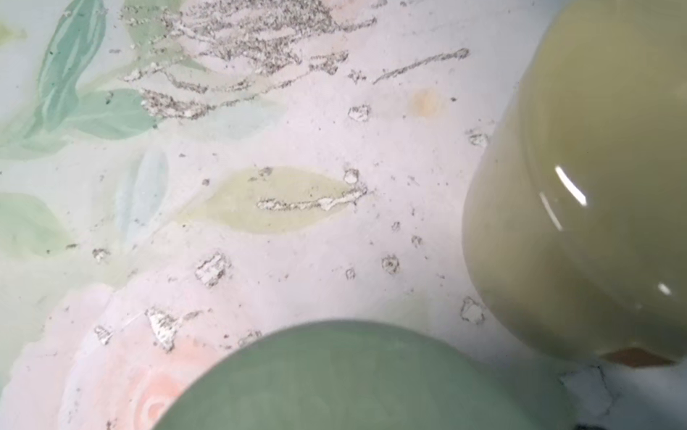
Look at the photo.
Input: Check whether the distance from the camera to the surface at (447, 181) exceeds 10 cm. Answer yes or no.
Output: Yes.
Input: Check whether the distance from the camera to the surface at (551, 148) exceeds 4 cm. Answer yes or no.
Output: Yes.
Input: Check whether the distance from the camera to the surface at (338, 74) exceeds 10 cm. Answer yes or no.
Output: Yes.
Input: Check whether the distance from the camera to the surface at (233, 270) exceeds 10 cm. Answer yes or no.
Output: Yes.
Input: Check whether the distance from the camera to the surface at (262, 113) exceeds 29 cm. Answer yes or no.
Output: No.
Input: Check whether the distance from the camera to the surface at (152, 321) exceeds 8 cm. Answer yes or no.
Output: Yes.
